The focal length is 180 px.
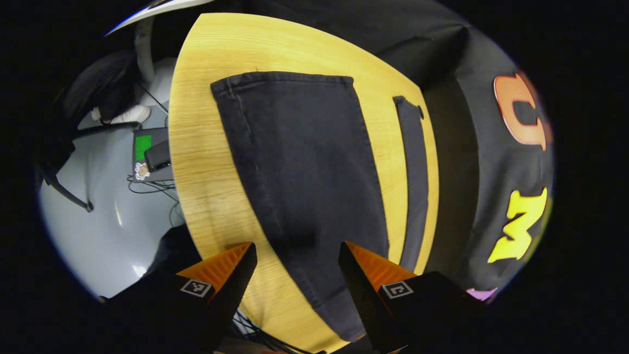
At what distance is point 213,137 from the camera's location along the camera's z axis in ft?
0.41

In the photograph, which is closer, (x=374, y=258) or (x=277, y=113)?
(x=374, y=258)

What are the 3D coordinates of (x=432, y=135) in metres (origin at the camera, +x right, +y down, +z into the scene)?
(0.469, -0.183, 0.556)

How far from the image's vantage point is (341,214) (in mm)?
208

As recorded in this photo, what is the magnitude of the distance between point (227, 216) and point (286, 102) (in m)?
0.14

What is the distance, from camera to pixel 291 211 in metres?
0.17

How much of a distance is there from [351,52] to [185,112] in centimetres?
33.7

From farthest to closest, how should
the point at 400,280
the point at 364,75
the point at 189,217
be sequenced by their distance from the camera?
the point at 364,75
the point at 189,217
the point at 400,280

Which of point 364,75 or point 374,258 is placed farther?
point 364,75

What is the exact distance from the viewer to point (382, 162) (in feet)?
0.93

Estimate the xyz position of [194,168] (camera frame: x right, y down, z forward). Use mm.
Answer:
(-97, -8, 116)

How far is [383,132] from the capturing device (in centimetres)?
29.3

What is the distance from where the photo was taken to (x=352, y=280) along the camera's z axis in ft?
0.34

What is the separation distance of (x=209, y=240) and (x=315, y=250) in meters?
0.12

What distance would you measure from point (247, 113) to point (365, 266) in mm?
171

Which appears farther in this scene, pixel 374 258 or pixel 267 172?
pixel 267 172

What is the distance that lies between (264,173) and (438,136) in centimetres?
72.2

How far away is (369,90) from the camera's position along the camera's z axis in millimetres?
280

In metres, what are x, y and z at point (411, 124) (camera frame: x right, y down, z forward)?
(0.257, -0.155, 0.387)

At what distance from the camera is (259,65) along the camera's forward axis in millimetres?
149

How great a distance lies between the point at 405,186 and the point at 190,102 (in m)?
0.40

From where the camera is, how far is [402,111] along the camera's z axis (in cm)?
35.3

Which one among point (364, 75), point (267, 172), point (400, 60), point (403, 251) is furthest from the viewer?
point (400, 60)
